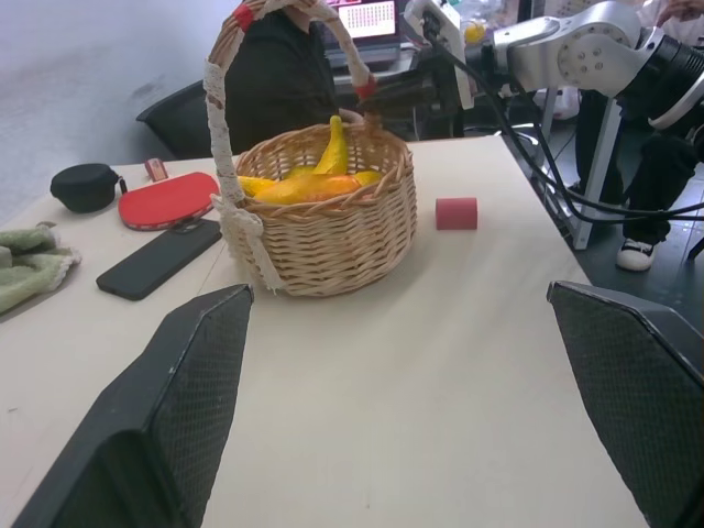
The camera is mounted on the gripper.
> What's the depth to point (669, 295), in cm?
~118.8 cm
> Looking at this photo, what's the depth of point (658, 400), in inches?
~2.6 in
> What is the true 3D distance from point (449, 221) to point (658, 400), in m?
~0.454 m
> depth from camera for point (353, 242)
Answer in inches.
~15.6 in
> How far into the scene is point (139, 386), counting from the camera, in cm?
~6.1 cm
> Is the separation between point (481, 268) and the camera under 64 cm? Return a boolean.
true
